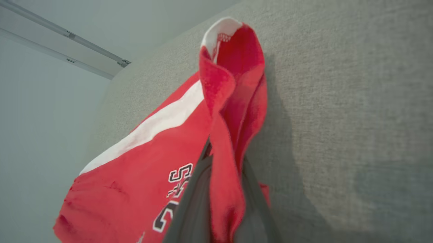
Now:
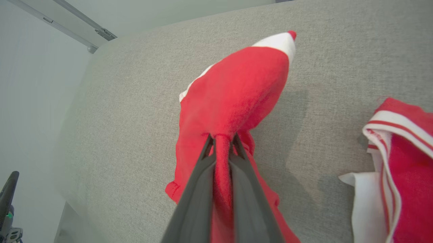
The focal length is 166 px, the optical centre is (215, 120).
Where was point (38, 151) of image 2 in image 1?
[65, 192]
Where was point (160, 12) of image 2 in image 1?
[173, 31]
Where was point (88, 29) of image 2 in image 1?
[110, 63]
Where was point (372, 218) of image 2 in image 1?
out of view
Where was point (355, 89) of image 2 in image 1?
out of view
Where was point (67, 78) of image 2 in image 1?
[93, 113]
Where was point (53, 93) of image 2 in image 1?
[80, 131]
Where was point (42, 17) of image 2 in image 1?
[65, 58]
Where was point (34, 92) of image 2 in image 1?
[60, 132]
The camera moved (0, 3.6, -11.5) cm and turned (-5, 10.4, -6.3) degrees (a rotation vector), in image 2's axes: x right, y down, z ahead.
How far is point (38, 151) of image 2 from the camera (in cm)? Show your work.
In image 1: (65, 192)
Lens distortion: too large to triangulate
Estimated depth ≈ 64.9 cm
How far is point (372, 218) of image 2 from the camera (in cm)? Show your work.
In image 1: out of view, so can't triangulate
Estimated depth ≈ 12.2 cm
